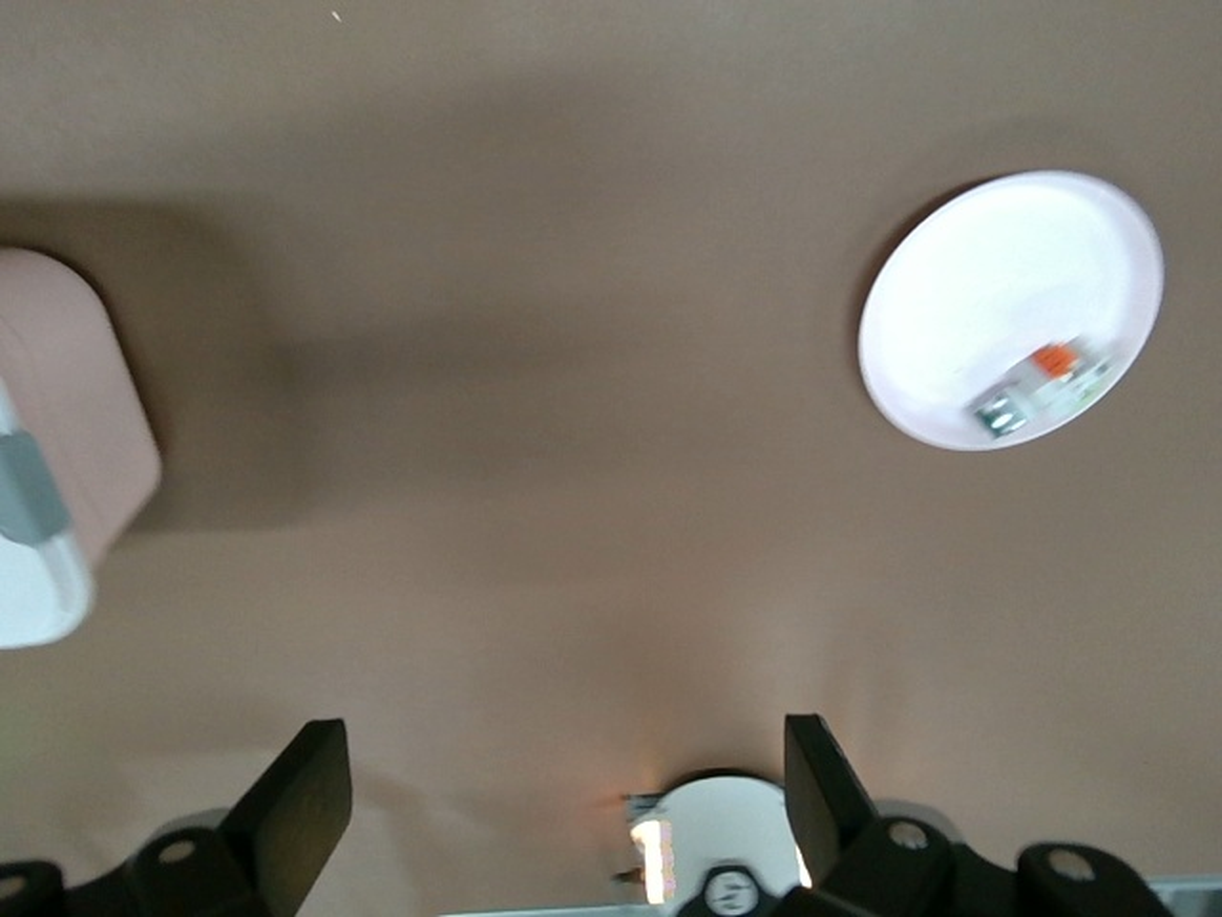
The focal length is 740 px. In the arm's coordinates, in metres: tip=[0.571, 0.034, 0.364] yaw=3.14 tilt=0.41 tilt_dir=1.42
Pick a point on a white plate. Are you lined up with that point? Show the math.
White plate: at (1037, 258)
Where the gripper would land: (626, 276)
Gap right in the image ≈ 0.260 m
Gap up in the image ≈ 0.013 m
Image right, in the arm's axes = (cos(yaw), sin(yaw)) = (cos(3.14), sin(3.14)) = (-1.000, 0.002)
Image up, in the arm's axes = (-sin(yaw), cos(yaw)) = (-0.002, -1.000)
Move = gap right * image right + gap up * image up = 0.260 * (-1.000, 0.002) + 0.013 * (-0.002, -1.000) = (-0.260, -0.012) m
New position = tip + move = (0.571, 0.034) + (-0.260, -0.012) = (0.311, 0.022) m
Length of the move = sqrt((-0.260)^2 + (-0.012)^2) = 0.260 m
Lined up (within 0.02 m)? 0.260 >= 0.02, so no
